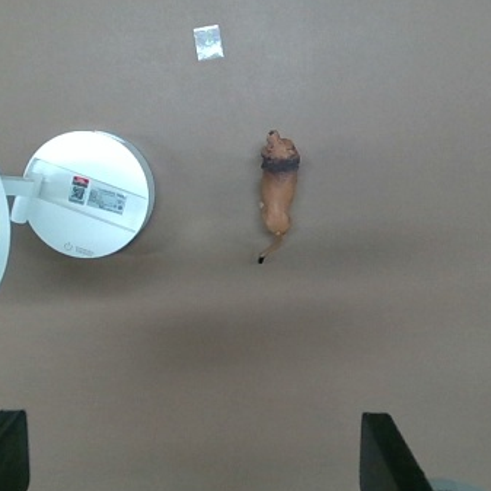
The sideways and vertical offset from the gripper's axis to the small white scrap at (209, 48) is 12 millimeters left and 182 millimeters up.
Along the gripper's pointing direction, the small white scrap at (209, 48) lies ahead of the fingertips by 380 millimeters.
